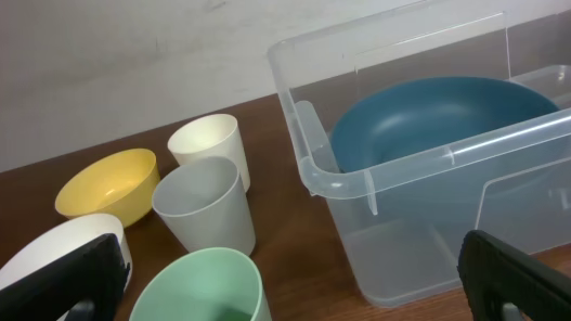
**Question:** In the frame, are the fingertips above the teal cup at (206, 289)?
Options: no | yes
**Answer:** yes

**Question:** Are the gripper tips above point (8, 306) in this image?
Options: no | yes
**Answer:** yes

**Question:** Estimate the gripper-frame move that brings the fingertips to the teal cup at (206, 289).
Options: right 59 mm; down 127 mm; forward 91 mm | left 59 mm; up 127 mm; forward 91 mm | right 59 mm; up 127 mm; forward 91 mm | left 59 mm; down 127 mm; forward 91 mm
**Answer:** left 59 mm; down 127 mm; forward 91 mm

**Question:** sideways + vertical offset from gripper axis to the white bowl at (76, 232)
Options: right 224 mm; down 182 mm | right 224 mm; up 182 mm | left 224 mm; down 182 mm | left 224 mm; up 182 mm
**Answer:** left 224 mm; down 182 mm

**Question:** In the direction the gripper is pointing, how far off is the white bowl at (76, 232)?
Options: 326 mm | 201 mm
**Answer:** 201 mm

